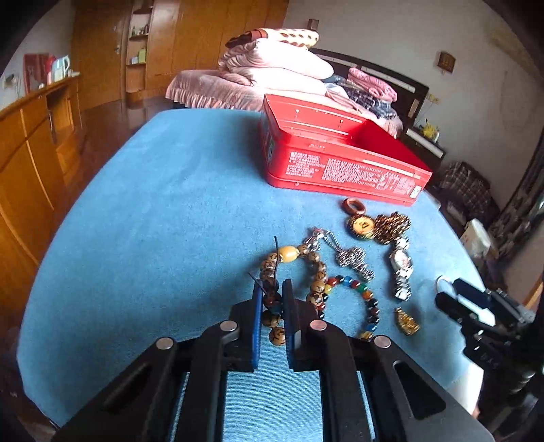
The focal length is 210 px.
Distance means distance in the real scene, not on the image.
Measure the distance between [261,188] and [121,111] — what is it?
2994mm

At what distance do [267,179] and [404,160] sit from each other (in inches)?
10.03

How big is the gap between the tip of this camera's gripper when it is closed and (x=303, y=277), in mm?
41

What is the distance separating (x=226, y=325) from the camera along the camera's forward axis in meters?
0.076

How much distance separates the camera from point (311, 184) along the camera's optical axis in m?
0.237

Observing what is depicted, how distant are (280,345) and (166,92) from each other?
2592mm

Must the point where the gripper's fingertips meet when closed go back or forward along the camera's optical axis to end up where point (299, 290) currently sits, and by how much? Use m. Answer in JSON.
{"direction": "forward", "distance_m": 0.024}

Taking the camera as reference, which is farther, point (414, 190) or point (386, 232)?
point (414, 190)

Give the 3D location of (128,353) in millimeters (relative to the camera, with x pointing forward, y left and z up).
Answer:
(93, 92, -78)

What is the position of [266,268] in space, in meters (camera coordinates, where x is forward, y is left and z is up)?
(0.141, 0.004, -0.025)

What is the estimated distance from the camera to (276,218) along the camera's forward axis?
0.203 metres

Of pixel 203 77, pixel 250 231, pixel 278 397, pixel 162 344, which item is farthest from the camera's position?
pixel 203 77

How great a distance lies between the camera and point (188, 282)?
14.1 centimetres

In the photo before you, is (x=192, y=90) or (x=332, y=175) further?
(x=192, y=90)

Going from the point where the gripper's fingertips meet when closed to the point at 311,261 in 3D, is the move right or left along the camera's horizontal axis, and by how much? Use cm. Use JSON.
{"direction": "right", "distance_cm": 3.3}

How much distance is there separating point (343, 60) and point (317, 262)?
3.129 metres

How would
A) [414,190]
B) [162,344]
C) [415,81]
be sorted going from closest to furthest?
[162,344], [414,190], [415,81]

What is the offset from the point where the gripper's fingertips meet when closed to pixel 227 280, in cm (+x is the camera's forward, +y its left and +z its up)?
(1.8, 3.3, -0.1)

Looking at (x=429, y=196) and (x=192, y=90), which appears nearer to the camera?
(x=192, y=90)

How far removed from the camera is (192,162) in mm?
247

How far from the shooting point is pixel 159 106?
2.115m

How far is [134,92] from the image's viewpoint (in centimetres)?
208.9

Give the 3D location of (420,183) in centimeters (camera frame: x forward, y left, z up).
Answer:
(24.8, -22.0, 7.3)

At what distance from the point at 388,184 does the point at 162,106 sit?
2912 millimetres

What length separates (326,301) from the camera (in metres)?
0.151

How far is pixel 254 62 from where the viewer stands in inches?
33.99

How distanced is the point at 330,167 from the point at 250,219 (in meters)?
0.109
